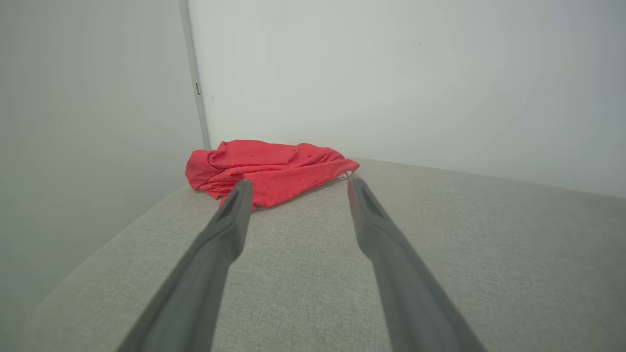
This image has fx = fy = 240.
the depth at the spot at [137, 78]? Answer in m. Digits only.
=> 0.574
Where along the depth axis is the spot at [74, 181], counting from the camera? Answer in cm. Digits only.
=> 47.3
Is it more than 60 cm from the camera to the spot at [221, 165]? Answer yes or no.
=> No.
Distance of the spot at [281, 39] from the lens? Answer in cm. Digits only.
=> 65.9
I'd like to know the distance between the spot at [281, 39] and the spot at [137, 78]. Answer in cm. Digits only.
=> 38.2
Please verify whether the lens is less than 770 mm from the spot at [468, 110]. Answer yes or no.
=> Yes.
